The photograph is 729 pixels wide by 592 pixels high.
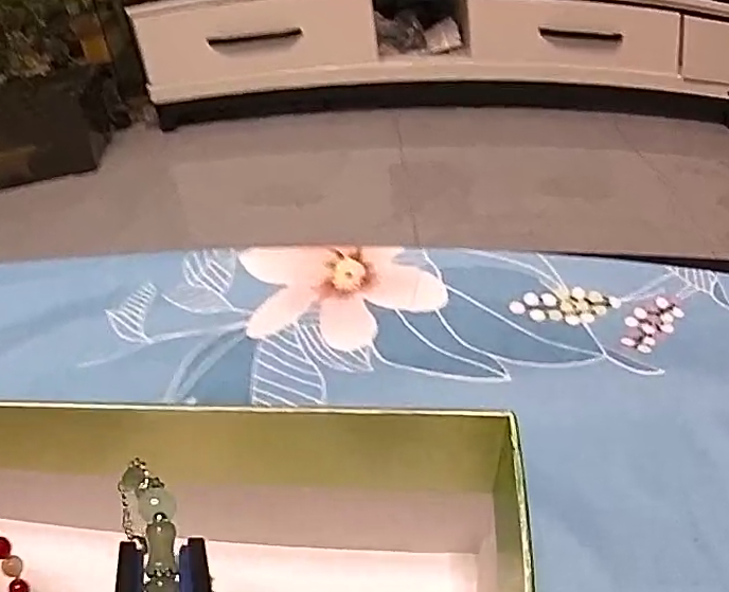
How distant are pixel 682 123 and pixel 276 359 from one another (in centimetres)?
179.6

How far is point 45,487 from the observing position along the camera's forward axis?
0.691 feet

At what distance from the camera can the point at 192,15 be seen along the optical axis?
1.497 metres

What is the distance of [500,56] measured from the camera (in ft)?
5.254

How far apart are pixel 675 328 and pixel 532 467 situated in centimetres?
13.2

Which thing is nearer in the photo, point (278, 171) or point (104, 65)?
point (278, 171)

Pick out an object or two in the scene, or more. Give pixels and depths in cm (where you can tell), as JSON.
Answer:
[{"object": "pale green jade bead chain", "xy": [160, 575]}, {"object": "box", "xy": [520, 512], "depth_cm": 15.4}]

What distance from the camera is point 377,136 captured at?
1.600 metres

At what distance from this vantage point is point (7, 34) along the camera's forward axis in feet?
5.090

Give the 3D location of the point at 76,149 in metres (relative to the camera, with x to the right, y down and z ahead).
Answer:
(-0.709, -0.394, 1.529)

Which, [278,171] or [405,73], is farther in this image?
[405,73]

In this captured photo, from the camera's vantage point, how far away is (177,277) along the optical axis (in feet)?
1.181

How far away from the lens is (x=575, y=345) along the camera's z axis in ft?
1.024

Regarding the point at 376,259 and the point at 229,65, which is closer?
the point at 376,259

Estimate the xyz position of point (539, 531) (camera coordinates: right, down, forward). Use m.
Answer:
(0.070, 0.084, 0.230)

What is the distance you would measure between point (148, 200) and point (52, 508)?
1.281 m

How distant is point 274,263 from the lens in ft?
1.196

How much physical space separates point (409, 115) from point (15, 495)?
1606 millimetres
